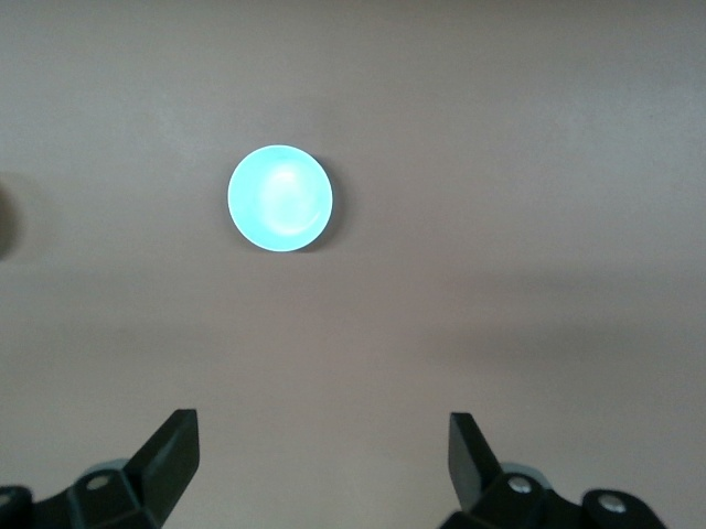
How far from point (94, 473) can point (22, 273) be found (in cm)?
58.5

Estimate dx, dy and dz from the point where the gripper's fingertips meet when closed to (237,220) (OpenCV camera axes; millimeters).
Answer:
(-127, -112, 333)

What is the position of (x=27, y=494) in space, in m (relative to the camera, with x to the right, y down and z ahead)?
(-0.087, 0.061, 0.113)

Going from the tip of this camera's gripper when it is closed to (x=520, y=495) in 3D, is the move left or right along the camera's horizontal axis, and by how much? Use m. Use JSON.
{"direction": "right", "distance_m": 0.050}

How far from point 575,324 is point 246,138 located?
467 millimetres

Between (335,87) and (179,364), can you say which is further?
(179,364)

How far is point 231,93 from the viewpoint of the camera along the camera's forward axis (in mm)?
509

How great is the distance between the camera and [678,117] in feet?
1.597

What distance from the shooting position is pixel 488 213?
51.6 cm

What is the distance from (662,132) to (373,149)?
1.101 ft

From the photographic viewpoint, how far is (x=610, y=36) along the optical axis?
0.477 metres

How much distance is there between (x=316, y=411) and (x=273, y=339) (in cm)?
11.3

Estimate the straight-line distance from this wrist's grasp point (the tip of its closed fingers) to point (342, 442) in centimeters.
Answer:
44.7

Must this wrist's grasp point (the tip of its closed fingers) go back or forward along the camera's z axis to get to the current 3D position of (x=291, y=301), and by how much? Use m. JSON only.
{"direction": "forward", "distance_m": 0.383}

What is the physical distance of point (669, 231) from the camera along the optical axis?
507 millimetres

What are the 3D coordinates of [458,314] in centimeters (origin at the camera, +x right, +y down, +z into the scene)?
(12.9, 6.1, 53.7)

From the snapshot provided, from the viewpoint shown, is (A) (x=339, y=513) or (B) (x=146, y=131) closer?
(B) (x=146, y=131)

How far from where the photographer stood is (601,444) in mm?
553

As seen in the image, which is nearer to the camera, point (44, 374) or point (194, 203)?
point (194, 203)

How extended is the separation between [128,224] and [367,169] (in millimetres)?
312

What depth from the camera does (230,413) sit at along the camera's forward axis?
1.890 feet

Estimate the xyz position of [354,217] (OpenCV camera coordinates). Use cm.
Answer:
(-0.1, -6.0, 52.6)

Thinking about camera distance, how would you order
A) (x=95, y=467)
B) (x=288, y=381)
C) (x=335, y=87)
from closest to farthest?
(x=335, y=87), (x=288, y=381), (x=95, y=467)

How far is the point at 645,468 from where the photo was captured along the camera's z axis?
21.83 inches

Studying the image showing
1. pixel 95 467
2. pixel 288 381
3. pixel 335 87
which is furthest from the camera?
pixel 95 467

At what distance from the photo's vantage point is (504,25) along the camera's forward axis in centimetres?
48.1

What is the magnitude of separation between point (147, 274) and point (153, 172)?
131mm
